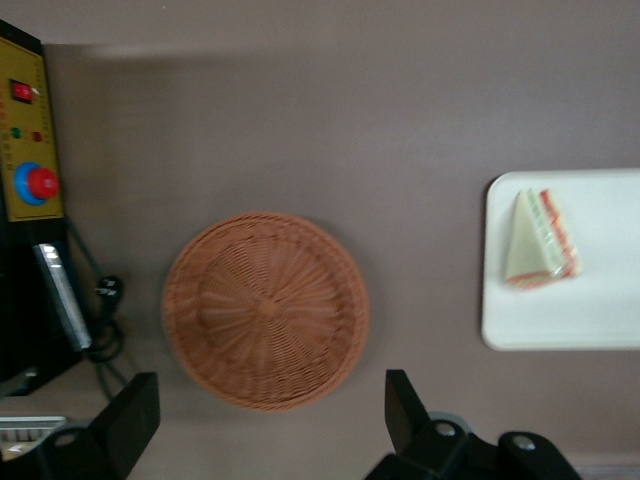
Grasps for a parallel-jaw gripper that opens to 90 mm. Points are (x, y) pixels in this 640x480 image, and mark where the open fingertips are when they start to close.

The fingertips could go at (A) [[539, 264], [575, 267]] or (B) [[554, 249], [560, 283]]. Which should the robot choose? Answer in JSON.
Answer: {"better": "B", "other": "slips"}

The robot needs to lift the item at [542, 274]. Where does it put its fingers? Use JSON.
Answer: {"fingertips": [[536, 254], [566, 284]]}

